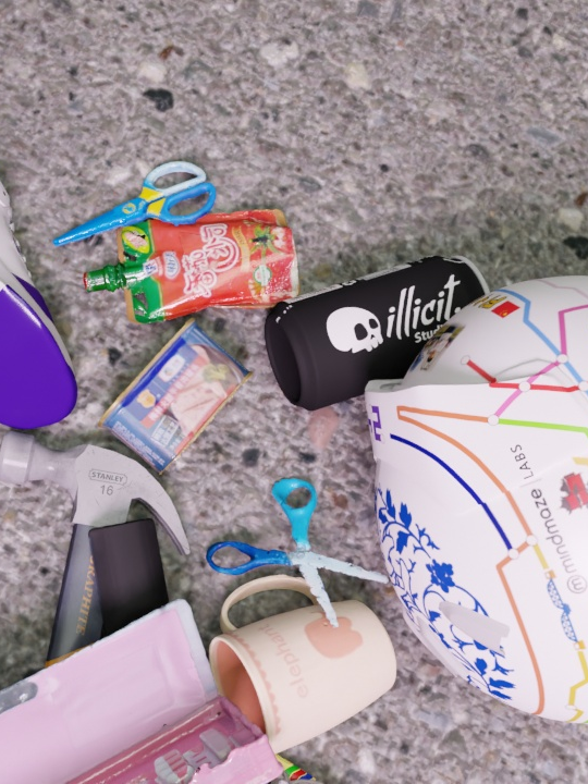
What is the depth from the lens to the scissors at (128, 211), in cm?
73.6
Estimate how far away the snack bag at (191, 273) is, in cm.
73.0
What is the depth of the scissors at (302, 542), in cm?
67.4
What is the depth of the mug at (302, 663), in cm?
66.4
